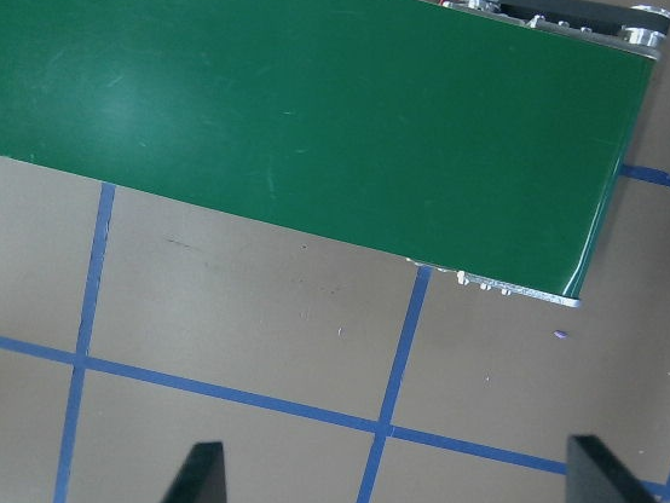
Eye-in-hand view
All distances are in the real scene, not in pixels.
point-to-point distance the spot at 182,119–the spot at 300,317	174 mm.
Euclidean distance the spot at 218,423 to the spot at 142,104	256 mm.
the spot at 10,17 depth estimate	336 mm.
camera depth of the spot at 182,119	341 mm.
the spot at 405,188 ↔ the spot at 10,17 distance	258 mm.
